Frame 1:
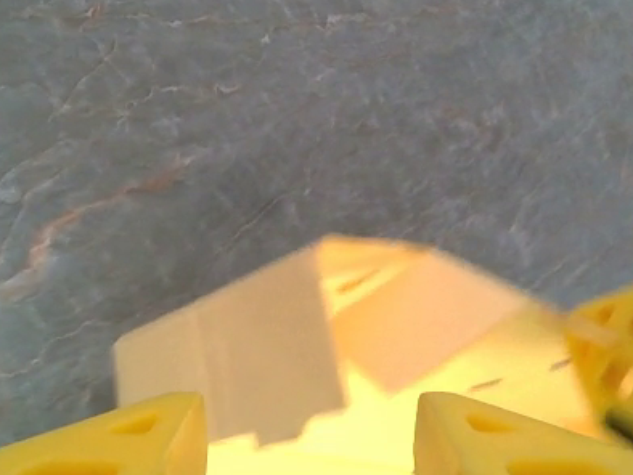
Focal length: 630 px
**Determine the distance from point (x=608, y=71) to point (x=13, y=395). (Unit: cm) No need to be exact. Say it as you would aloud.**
Fifty-two centimetres.

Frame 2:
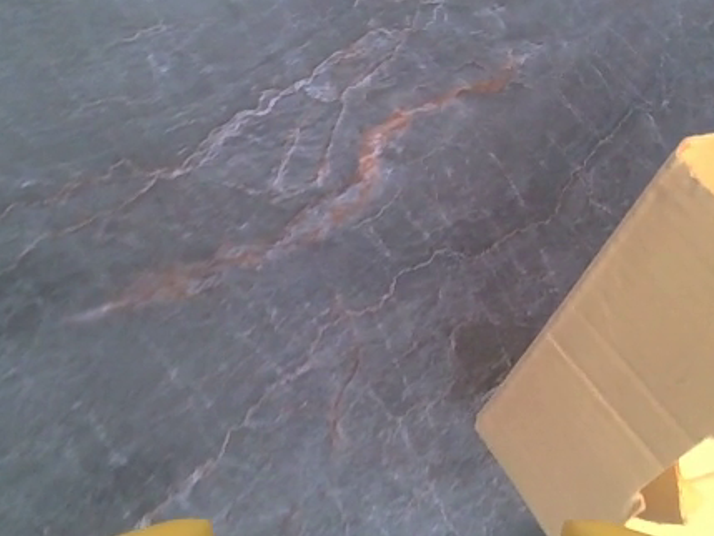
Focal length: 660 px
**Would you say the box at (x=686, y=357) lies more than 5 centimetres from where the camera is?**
Yes.

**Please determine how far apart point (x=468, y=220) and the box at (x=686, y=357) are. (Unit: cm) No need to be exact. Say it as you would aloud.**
Eleven centimetres.

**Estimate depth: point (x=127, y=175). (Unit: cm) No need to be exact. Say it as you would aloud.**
Eighteen centimetres.

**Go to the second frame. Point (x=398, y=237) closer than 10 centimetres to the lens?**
No.

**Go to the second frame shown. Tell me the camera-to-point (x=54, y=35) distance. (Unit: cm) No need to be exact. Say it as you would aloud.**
Nineteen centimetres.

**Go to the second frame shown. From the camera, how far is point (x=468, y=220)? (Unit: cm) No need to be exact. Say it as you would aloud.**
Twenty-two centimetres.

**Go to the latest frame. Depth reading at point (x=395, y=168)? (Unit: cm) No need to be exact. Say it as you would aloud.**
Twenty-one centimetres.

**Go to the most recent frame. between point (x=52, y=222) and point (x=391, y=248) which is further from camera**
Point (x=391, y=248).

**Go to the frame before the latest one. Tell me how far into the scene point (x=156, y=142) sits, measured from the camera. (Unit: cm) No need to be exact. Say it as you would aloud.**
Thirty centimetres.

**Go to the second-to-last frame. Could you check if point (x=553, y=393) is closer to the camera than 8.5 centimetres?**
No.

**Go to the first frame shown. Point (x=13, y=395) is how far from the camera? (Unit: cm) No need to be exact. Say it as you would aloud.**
Twenty-five centimetres.

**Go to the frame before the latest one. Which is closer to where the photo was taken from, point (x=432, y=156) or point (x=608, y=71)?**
Point (x=432, y=156).

